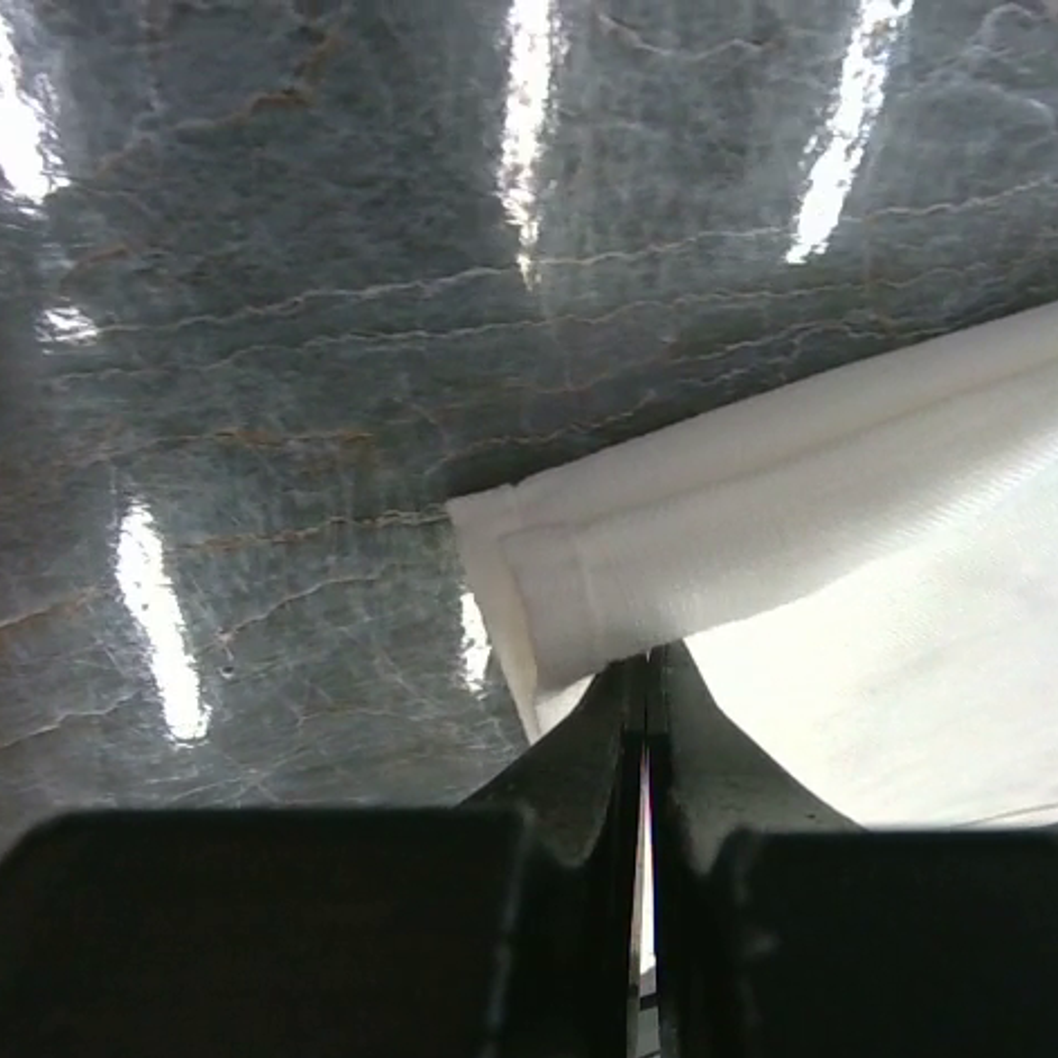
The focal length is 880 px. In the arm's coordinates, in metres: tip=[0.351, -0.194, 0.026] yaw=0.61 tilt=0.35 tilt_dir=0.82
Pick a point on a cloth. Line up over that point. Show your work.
Cloth: at (987, 571)
Going straight down, the gripper lands at: (613, 576)
Offset right in the picture ≈ 0.081 m
Offset up in the picture ≈ -0.021 m
Picture right, in the arm's axes = (cos(yaw), sin(yaw)) = (cos(0.61), sin(0.61)) = (0.820, 0.573)
Picture up, in the arm's axes = (-sin(yaw), cos(yaw)) = (-0.573, 0.820)
Move = offset right × picture right + offset up × picture up = 0.081 × (0.820, 0.573) + (-0.021) × (-0.573, 0.820) = (0.078, 0.029) m
Goal = tip + move = (0.351, -0.194) + (0.078, 0.029) = (0.429, -0.165) m
Length of the move = √(0.078² + 0.029²) = 0.083 m
Lined up already (within 0.02 m)? 0.083 ≥ 0.02, so no
